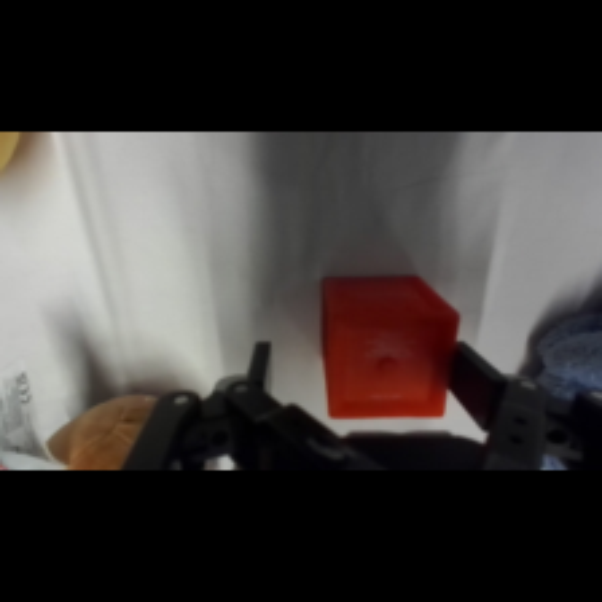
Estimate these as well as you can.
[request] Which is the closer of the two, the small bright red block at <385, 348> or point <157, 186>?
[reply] Pretty sure it's the small bright red block at <385, 348>.
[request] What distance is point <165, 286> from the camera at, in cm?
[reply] That's 19 cm.
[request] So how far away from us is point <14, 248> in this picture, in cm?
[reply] Its depth is about 19 cm.
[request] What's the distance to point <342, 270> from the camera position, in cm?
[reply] 19 cm, roughly.
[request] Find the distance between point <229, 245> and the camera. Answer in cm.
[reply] Close to 18 cm.
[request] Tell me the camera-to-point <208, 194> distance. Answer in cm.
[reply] Point <208, 194> sits about 17 cm away.
